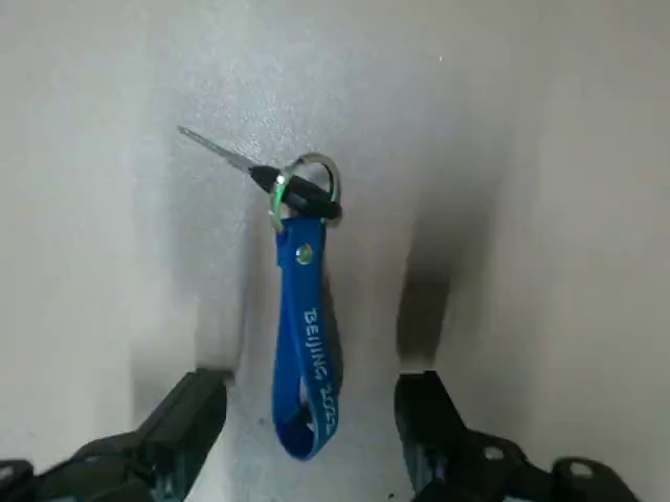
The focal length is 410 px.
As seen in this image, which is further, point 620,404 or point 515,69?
point 620,404

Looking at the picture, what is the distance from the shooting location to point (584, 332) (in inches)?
6.90

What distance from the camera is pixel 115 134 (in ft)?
0.489

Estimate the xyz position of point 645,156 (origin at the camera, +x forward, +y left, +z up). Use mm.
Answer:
(165, -126, 41)

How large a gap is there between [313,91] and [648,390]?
0.196 metres

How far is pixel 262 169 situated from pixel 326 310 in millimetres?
60

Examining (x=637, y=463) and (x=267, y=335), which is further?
(x=637, y=463)

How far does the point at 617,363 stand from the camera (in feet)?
0.586

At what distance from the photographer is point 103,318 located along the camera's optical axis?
0.159m

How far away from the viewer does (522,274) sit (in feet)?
0.554

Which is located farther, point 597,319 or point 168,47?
point 597,319

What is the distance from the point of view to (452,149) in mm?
159

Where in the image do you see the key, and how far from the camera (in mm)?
[292,192], 142 mm

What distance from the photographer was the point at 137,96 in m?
0.148

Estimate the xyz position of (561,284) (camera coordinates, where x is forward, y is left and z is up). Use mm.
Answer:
(171, -95, -13)

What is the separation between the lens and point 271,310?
0.536ft

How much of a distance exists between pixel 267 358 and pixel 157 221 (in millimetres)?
70

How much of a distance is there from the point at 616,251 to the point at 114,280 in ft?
0.676
